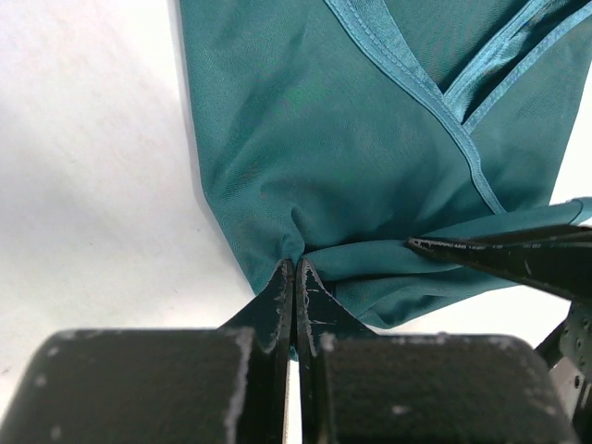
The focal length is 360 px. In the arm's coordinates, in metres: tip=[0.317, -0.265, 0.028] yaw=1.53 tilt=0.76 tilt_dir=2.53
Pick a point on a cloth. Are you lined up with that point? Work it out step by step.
Cloth: at (351, 139)
Going straight down, the gripper lands at: (280, 259)
Offset right in the image ≈ 0.037 m
Offset up in the image ≈ 0.051 m
Image right, in the arm's axes = (cos(yaw), sin(yaw)) = (cos(1.53), sin(1.53)) = (0.041, 0.999)
Image up, in the arm's axes = (-sin(yaw), cos(yaw)) = (-0.999, 0.041)
Move = offset right × image right + offset up × image up = 0.037 × (0.041, 0.999) + 0.051 × (-0.999, 0.041) = (-0.049, 0.039) m
Goal = tip + move = (0.317, -0.265) + (-0.049, 0.039) = (0.268, -0.226) m
Distance to move = √((-0.049)² + 0.039²) = 0.063 m
Lined up (within 0.02 m)? 0.063 ≥ 0.02, so no
